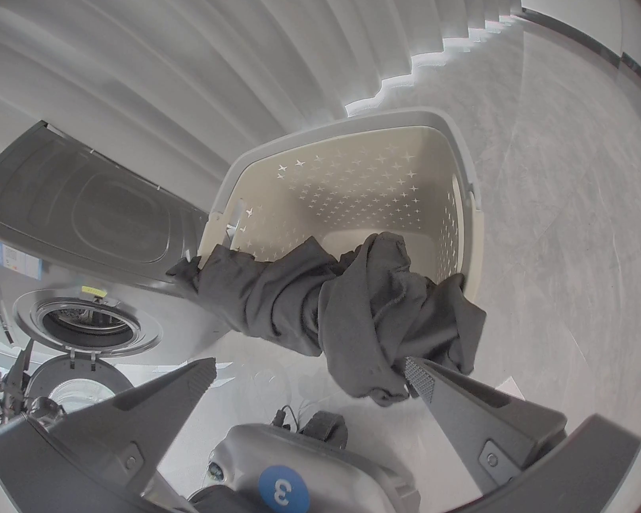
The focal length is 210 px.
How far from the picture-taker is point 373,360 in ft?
0.452

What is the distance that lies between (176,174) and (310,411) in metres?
0.855

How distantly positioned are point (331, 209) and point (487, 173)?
449 millimetres

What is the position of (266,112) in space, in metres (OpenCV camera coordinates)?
(-0.177, -0.484, 0.588)

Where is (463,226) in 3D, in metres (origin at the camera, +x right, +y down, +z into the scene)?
(0.135, -0.028, 0.171)

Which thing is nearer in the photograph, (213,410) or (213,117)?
(213,117)

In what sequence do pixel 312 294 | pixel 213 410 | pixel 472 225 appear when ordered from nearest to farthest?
pixel 472 225 < pixel 312 294 < pixel 213 410

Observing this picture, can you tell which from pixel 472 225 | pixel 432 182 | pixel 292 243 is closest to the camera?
pixel 472 225

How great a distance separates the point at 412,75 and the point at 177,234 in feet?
3.584

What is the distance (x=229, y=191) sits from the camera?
361 mm

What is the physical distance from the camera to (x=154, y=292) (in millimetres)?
366

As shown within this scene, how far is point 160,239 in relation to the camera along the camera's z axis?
17.78 inches

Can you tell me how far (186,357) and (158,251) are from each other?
573mm

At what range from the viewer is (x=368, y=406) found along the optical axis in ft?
1.397

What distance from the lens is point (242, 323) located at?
10.62 inches

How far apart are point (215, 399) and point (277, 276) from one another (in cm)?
74.3

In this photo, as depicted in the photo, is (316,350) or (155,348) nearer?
(316,350)

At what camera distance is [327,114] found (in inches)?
27.10

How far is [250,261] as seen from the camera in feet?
0.945

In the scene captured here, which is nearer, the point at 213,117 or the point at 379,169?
the point at 379,169

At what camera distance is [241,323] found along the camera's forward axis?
0.269 m

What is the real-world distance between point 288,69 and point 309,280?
0.699 meters

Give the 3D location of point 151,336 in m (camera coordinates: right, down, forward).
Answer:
(-0.528, 0.255, 0.502)
